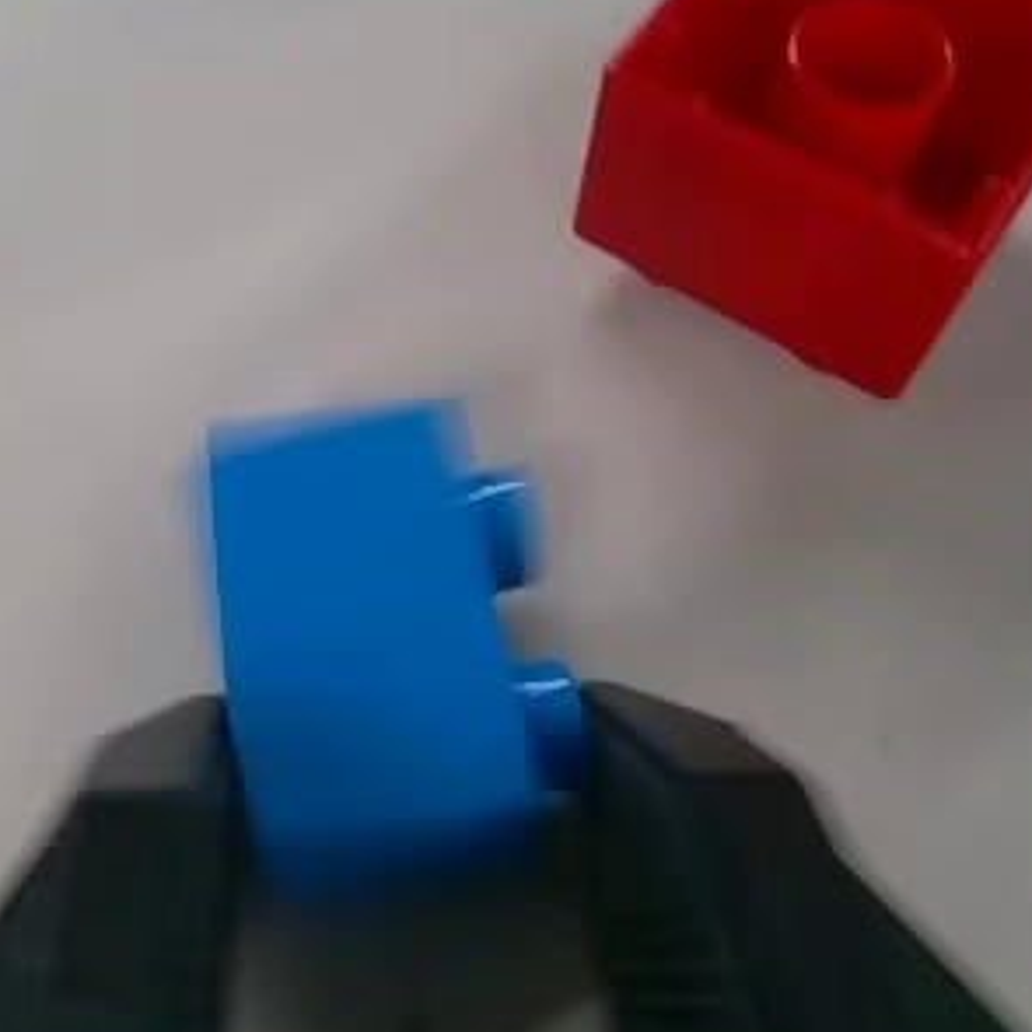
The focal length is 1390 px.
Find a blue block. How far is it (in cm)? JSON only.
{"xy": [365, 645], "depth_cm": 9.4}
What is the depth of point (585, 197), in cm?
12.4
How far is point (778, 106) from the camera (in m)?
0.115
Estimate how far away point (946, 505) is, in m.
0.118
